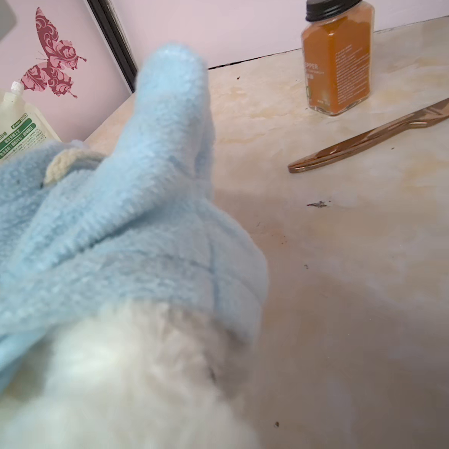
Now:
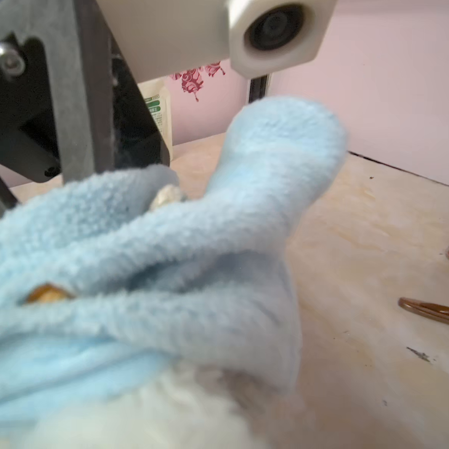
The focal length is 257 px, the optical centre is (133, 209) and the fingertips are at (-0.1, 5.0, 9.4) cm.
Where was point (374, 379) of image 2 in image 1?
[293, 251]
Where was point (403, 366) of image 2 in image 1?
[310, 223]
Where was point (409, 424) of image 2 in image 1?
[328, 271]
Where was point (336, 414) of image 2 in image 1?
[273, 304]
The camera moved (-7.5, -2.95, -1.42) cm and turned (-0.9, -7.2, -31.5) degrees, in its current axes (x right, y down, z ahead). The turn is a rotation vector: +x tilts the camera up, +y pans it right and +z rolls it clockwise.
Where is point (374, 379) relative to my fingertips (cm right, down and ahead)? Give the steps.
In image 1: (293, 251)
Lens distortion: small
Without the rotation = (293, 251) rotated by (0.9, 7.2, 31.5) degrees = (289, 343)
Shift in x = 289 - 374 = -85 px
Pixels from centre = 289 - 133 = 156 px
Depth = (focal length · move right - pixels from centre · move ahead) / shift = (257 · (-7.5) - 156 · (-1.42)) / (-85) = (-1927.5 - (-221.52)) / (-85) = -1705.98 / (-85) = 20.1 cm
Right of the camera ≈ 18.9 cm
Down from the camera ≈ 12.5 cm
Offset = (right, down, depth) - fingertips = (18.9, 12.5, 20.1) - (-0.1, 5.0, 9.4) = (19.0, 7.5, 10.7) cm
Would the fingertips close on that exact spot? no
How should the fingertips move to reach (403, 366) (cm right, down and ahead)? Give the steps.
In image 1: (310, 223)
Lens distortion: small
Without the rotation = (310, 223) rotated by (0.9, 7.2, 31.5) degrees = (323, 328)
Shift in x = 323 - 403 = -80 px
Pixels from centre = 323 - 133 = 190 px
Depth = (focal length · move right - pixels from centre · move ahead) / shift = (257 · (-7.5) - 190 · (-1.42)) / (-80) = (-1927.5 - (-269.8)) / (-80) = -1657.7 / (-80) = 20.7 cm
Right of the camera ≈ 21.8 cm
Down from the camera ≈ 11.8 cm
Offset = (right, down, depth) - fingertips = (21.8, 11.8, 20.7) - (-0.1, 5.0, 9.4) = (21.9, 6.8, 11.3) cm
Would the fingertips close on that exact spot? no
